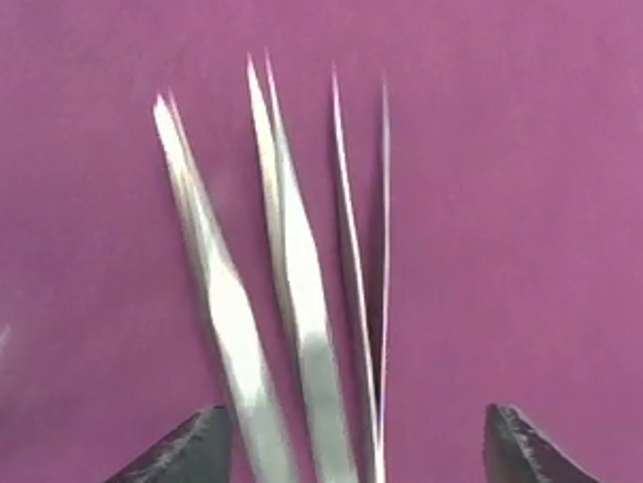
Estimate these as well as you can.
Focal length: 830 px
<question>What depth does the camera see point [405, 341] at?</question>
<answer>about 24.9 centimeters</answer>
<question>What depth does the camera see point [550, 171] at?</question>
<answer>about 26.9 centimeters</answer>
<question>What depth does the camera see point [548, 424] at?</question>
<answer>about 26.7 centimeters</answer>
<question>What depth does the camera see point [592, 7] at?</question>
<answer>about 27.5 centimeters</answer>
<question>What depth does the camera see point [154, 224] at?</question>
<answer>about 22.4 centimeters</answer>
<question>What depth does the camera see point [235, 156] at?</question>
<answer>about 23.1 centimeters</answer>
